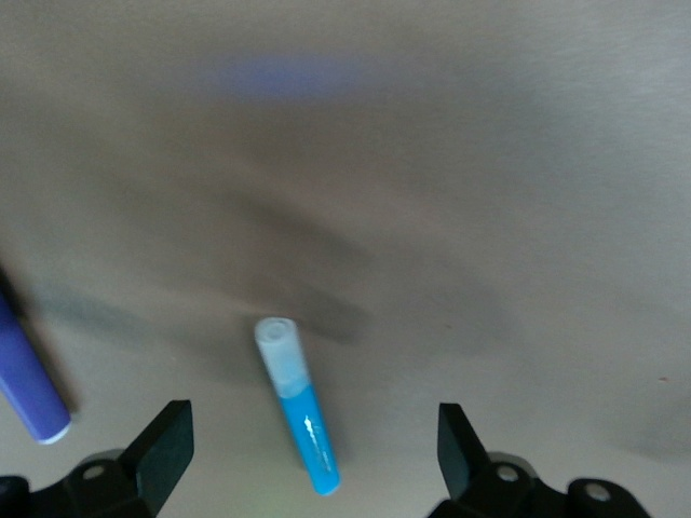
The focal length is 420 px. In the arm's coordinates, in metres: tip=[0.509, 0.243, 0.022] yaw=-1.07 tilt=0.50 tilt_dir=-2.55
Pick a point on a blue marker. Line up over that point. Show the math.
Blue marker: at (276, 337)
Going straight down, the gripper lands at: (319, 362)
Gap right in the image ≈ -0.016 m
Gap up in the image ≈ 0.023 m
Image right, in the arm's axes = (cos(yaw), sin(yaw)) = (cos(-1.07), sin(-1.07)) = (0.480, -0.877)
Image up, in the arm's axes = (-sin(yaw), cos(yaw)) = (0.877, 0.480)
Move = gap right × image right + gap up × image up = -0.016 × (0.480, -0.877) + 0.023 × (0.877, 0.480) = (0.012, 0.025) m
New position = tip + move = (0.509, 0.243) + (0.012, 0.025) = (0.521, 0.268) m
Distance to move = √(0.012² + 0.025²) = 0.028 m
Lined up before moving (within 0.02 m)? 0.028 ≥ 0.02, so no
